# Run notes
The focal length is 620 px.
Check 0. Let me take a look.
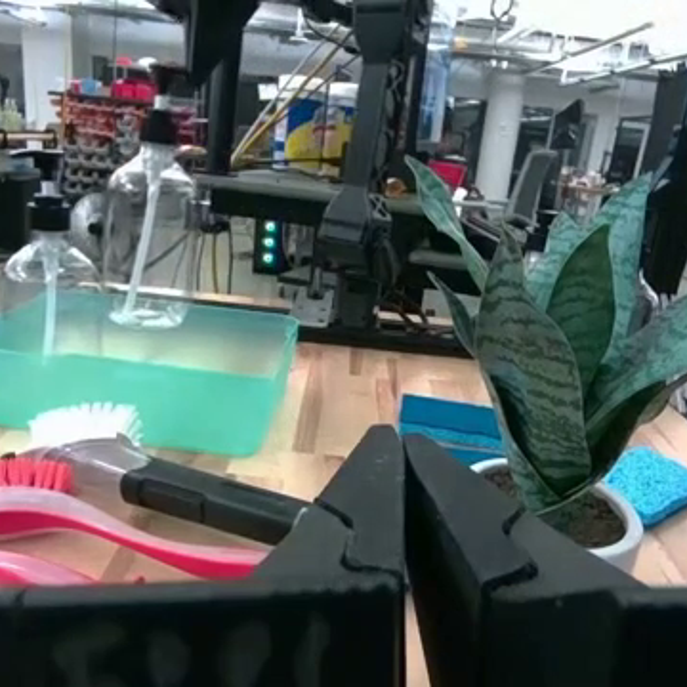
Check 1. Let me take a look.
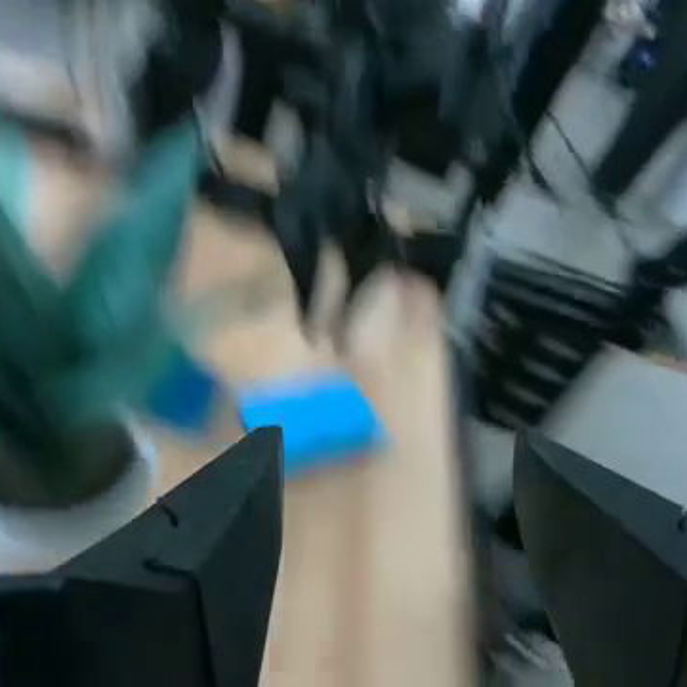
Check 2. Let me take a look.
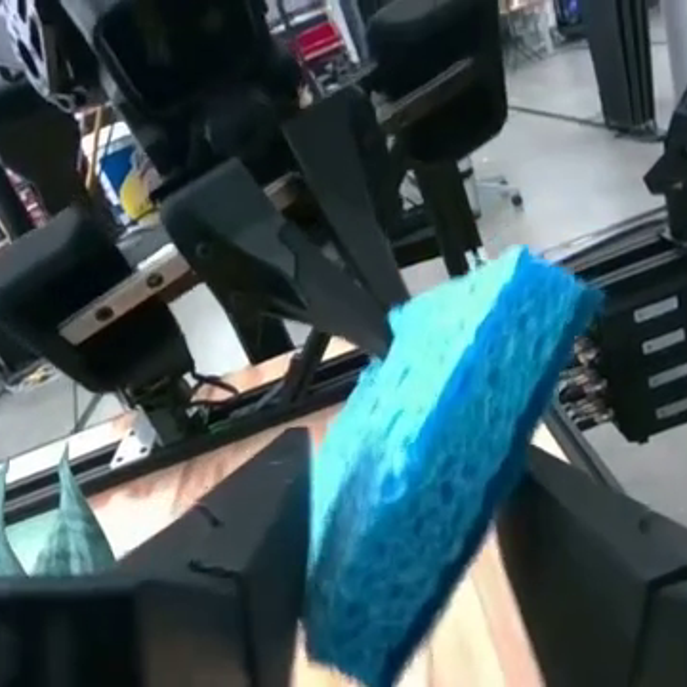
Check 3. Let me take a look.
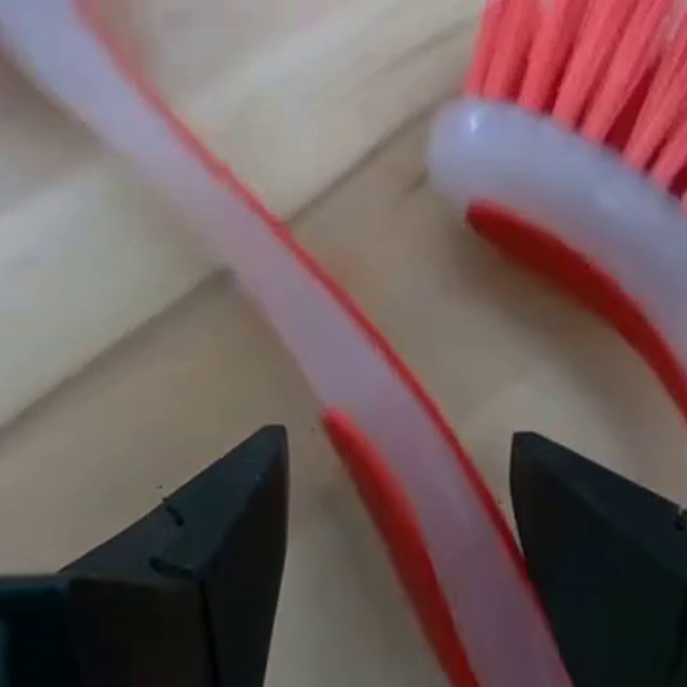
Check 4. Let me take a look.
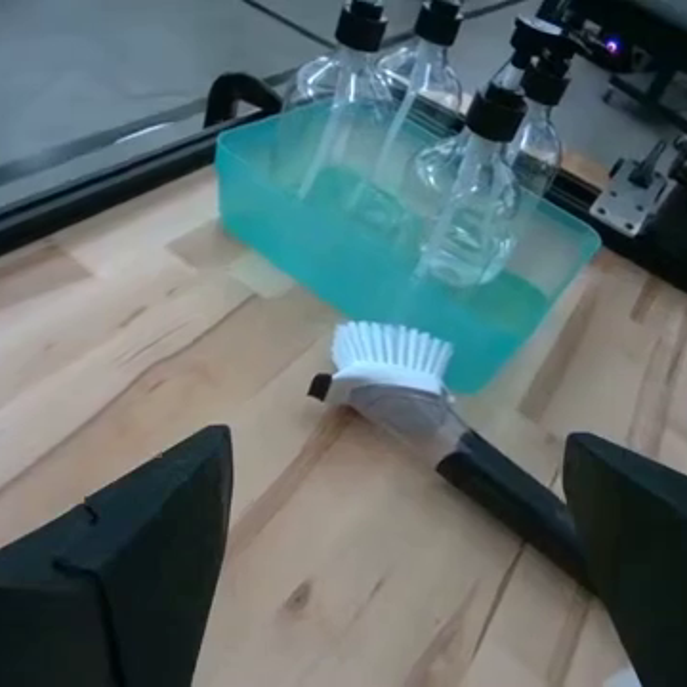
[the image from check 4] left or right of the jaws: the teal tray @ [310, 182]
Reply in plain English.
For alignment with the teal tray @ [310, 182], the direction of travel is left.
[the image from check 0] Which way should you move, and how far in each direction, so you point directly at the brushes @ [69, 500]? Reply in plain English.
Pointing the fingers straight at the brushes @ [69, 500] calls for a shift of 174 millimeters to the left and 149 millimeters down.
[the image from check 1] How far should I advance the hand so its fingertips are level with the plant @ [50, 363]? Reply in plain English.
Depth-wise, along the approach, the plant @ [50, 363] lies in front of the fingers by 146 millimeters.
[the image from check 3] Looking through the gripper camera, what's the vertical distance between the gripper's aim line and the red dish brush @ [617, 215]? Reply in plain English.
Looking through the wrist camera, the vertical separation between the gripper's forward line and the red dish brush @ [617, 215] is 41 millimeters up.
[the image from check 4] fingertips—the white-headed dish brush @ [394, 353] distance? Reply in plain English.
Measured from the fingertips, the white-headed dish brush @ [394, 353] is 270 millimeters away.
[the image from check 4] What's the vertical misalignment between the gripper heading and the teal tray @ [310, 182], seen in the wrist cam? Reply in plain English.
In the gripper's frame, the teal tray @ [310, 182] sits relative to its pointing line, up or down, at 17 millimeters up.
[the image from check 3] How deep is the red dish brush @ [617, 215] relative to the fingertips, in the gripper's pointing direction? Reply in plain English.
The approach depth from the fingertips to the red dish brush @ [617, 215] is about 13 millimeters.
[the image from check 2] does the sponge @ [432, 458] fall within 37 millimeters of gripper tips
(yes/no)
yes
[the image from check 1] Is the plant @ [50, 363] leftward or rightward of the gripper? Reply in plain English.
Relative to the end effector, the plant @ [50, 363] falls on the left.
